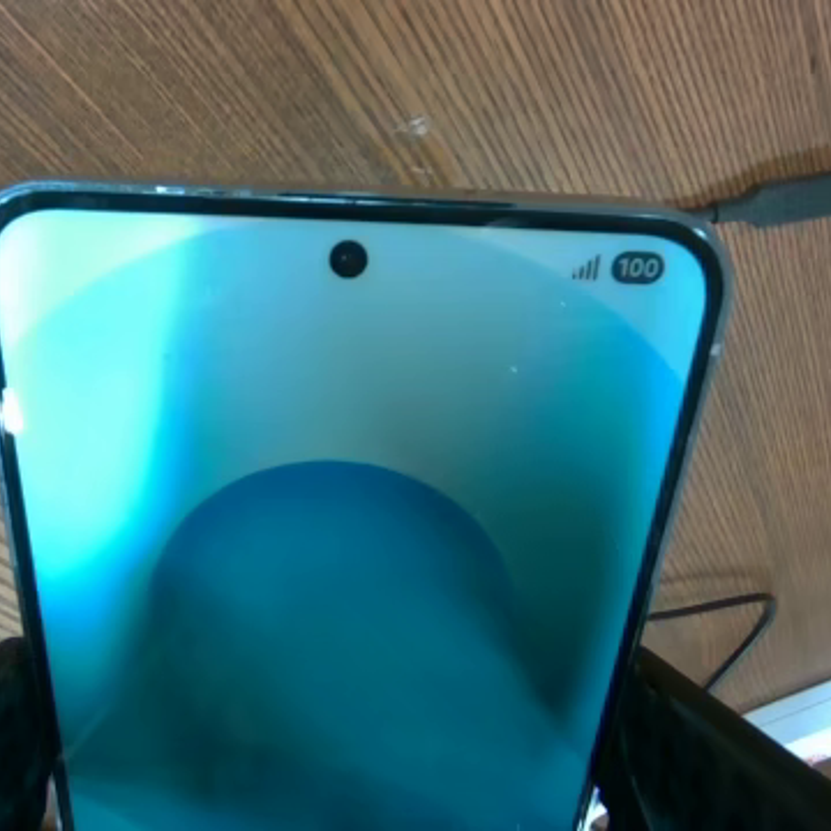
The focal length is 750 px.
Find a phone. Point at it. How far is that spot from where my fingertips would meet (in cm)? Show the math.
Where the fingertips would meet: pixel (326, 682), depth ≈ 9.5 cm
Phone: pixel (345, 393), depth ≈ 7.3 cm
Forward = object depth - fingertip depth = 7.3 - 9.5 = -2.2 cm
Right of the fingertips ≈ 0.2 cm
Down from the fingertips ≈ -3.6 cm
Total distance = √(forward² + right² + down²) = √((-2.2)² + 0.2² + (-3.6)²) = 4.2 cm
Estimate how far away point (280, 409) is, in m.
0.07
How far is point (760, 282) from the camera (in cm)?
22.7
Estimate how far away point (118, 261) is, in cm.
6.9
